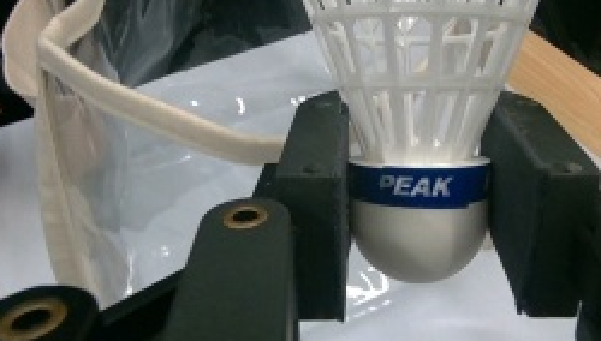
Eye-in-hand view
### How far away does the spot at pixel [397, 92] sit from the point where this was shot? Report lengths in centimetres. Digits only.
8.7

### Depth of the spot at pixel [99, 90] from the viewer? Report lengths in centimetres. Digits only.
15.7

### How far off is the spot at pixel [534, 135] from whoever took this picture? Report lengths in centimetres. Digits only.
8.4

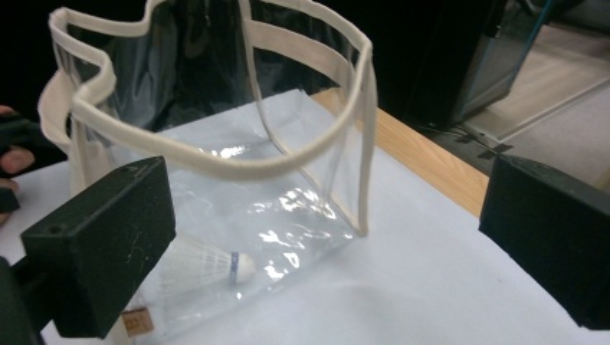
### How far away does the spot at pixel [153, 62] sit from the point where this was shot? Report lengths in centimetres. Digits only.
32.5

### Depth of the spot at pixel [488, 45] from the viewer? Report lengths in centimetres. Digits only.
136.0

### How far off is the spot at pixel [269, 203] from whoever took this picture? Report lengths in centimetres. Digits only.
36.9

